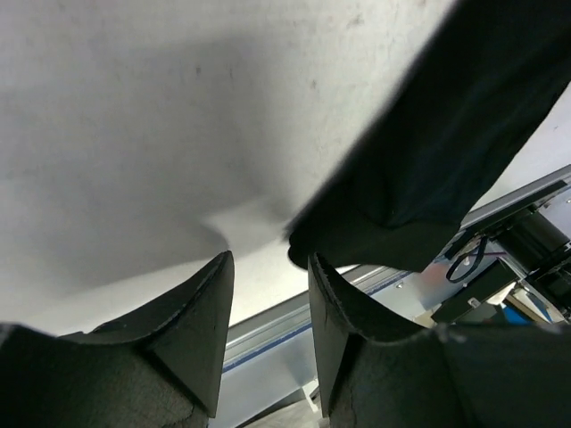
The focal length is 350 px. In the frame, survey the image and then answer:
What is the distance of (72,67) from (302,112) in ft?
0.216

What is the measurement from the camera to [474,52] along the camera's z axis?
114mm

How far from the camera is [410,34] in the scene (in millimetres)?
112

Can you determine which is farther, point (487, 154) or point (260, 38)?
point (487, 154)

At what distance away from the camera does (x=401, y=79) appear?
12.7 centimetres

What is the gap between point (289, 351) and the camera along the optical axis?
0.395 metres

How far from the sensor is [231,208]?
13.4cm

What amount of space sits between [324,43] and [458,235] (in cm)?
36.0

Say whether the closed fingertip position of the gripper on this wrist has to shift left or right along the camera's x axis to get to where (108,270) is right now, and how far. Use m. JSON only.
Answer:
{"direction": "left", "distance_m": 0.058}

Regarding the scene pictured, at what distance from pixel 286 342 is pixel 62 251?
11.08 inches

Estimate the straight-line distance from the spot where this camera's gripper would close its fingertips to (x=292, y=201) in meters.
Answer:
0.026

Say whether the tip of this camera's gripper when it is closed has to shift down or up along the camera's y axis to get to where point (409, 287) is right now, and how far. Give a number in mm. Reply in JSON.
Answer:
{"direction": "down", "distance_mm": 77}

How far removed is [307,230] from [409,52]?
85 mm

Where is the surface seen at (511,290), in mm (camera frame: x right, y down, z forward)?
(549, 174, 836)

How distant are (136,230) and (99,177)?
0.028 meters

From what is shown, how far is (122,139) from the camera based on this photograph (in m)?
0.088

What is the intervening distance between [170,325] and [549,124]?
29.8cm

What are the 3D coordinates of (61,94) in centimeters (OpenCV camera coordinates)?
(-4.7, -2.6, 7.3)

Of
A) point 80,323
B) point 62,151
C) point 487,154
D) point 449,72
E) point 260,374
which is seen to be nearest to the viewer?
point 62,151

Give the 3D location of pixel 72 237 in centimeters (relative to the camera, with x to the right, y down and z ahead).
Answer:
(-6.3, 0.6, 10.5)

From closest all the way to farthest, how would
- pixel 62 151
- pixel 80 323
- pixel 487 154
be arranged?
pixel 62 151, pixel 80 323, pixel 487 154

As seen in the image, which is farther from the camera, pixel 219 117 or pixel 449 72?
pixel 449 72

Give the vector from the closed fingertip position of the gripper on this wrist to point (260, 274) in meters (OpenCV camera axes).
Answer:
(-0.008, 0.014, 0.045)

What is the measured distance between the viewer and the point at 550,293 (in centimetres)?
38.8

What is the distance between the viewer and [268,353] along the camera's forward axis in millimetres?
346

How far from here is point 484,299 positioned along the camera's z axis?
0.839 m

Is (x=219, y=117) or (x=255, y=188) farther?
(x=255, y=188)
